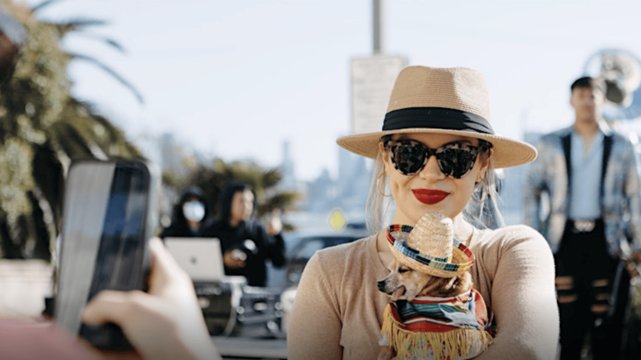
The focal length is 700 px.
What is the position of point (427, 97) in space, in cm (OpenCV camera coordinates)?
(27, -21, 177)

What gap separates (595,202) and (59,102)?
1433 centimetres

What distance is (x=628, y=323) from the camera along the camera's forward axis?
5582mm

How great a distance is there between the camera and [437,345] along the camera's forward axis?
143cm

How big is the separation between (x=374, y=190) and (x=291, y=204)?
743 inches

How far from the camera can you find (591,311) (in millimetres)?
4141

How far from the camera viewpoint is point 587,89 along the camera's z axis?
13.9 feet

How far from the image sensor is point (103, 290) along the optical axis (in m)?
0.51

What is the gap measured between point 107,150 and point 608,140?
44.9 ft

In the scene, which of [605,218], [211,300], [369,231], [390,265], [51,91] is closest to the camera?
[390,265]

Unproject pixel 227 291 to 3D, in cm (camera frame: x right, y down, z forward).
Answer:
(-78, 94, 591)

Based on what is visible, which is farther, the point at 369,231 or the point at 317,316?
the point at 369,231

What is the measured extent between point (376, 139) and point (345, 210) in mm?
14033

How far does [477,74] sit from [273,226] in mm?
5835

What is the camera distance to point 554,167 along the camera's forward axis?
423 cm

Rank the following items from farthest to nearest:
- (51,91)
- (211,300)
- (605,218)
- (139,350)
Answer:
(51,91) > (211,300) > (605,218) > (139,350)

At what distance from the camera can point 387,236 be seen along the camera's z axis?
1543 mm

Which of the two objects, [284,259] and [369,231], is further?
[284,259]

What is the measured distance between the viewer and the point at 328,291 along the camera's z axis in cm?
170

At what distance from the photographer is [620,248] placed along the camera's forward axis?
4.14 m

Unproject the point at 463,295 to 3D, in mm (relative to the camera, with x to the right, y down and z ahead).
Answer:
(298, 241, 1468)

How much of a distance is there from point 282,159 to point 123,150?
24.6ft

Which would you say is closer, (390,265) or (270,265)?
(390,265)
